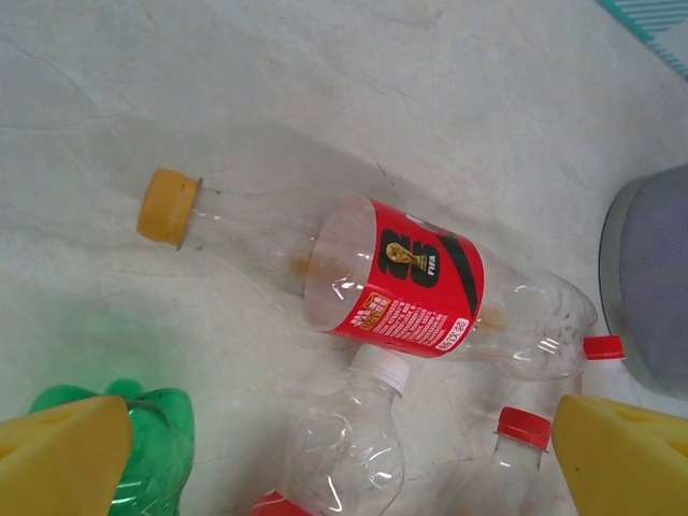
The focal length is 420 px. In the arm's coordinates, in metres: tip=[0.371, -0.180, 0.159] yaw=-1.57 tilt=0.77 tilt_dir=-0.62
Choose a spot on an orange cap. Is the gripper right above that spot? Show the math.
Orange cap: at (168, 208)
Spot straight below the gripper: (205, 366)
Offset right in the picture ~ -0.027 m
Offset up in the picture ~ 0.066 m
Picture right, in the arm's axes = (cos(yaw), sin(yaw)) = (cos(-1.57), sin(-1.57)) = (0.001, -1.000)
Picture up, in the arm's axes = (-sin(yaw), cos(yaw)) = (1.000, 0.001)
Move = offset right * picture right + offset up * picture up = -0.027 * (0.001, -1.000) + 0.066 * (1.000, 0.001) = (0.066, 0.027) m
Target = tip + move = (0.371, -0.180) + (0.066, 0.027) = (0.437, -0.153) m
Distance to move = sqrt(0.066**2 + 0.027**2) = 0.071 m
Lined up (within 0.02 m)? 0.071 >= 0.02, so no
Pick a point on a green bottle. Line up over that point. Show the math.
Green bottle: at (162, 441)
Spot straight below the gripper: (205, 366)
Offset right in the picture ~ -0.025 m
Offset up in the picture ~ -0.021 m
Picture right, in the arm's axes = (cos(yaw), sin(yaw)) = (cos(-1.57), sin(-1.57)) = (0.001, -1.000)
Picture up, in the arm's axes = (-sin(yaw), cos(yaw)) = (1.000, 0.001)
Move = offset right * picture right + offset up * picture up = -0.025 * (0.001, -1.000) + (-0.021) * (1.000, 0.001) = (-0.021, 0.025) m
Target = tip + move = (0.371, -0.180) + (-0.021, 0.025) = (0.350, -0.155) m
Distance to move = sqrt((-0.021)**2 + 0.025**2) = 0.033 m
Already lined up (within 0.02 m)? 0.033 >= 0.02, so no
